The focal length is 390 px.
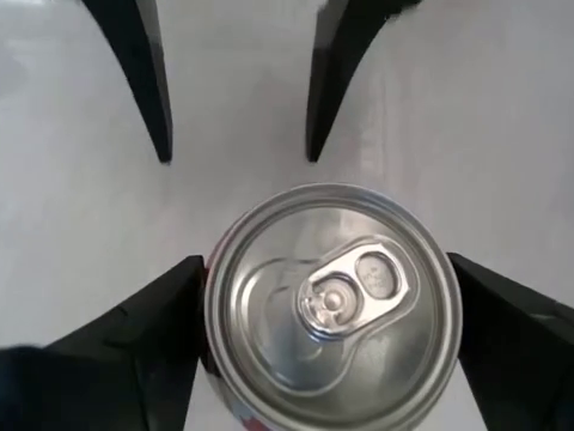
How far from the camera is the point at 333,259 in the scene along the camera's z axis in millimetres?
85

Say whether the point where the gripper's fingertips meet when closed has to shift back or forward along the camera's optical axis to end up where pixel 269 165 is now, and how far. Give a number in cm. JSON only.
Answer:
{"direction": "forward", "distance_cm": 11.7}

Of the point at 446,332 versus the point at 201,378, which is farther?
the point at 201,378

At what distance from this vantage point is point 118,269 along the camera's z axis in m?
0.20

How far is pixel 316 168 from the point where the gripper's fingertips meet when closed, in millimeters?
127

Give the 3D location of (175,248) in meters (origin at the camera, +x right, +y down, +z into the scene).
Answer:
(-0.060, 0.018, 0.209)

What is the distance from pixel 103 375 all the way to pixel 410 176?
205 millimetres

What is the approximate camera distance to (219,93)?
0.788 ft

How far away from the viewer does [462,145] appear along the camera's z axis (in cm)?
23.6

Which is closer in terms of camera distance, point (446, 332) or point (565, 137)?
point (446, 332)

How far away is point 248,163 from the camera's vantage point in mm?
227

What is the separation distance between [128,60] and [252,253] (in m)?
0.10

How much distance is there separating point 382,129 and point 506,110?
0.275ft

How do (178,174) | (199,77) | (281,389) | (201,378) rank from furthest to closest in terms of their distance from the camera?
(199,77) → (178,174) → (201,378) → (281,389)

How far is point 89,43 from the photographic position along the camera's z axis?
0.816 feet

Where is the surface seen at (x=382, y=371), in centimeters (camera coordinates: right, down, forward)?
(1.9, 3.2, 7.8)

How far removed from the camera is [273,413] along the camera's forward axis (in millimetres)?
73

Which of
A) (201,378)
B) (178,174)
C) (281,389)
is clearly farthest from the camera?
(178,174)

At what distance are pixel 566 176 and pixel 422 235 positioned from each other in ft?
0.66

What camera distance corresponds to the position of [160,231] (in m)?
0.21

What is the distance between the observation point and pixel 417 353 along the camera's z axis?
8.0cm

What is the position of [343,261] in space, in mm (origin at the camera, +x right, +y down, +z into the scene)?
(13, 10, 85)

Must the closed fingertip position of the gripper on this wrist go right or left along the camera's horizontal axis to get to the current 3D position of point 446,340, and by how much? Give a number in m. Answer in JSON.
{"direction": "right", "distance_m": 0.022}

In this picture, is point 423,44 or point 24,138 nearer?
point 24,138

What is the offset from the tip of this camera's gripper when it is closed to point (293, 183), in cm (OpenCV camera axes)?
(-0.7, -3.7, 11.4)

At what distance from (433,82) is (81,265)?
9.33 inches
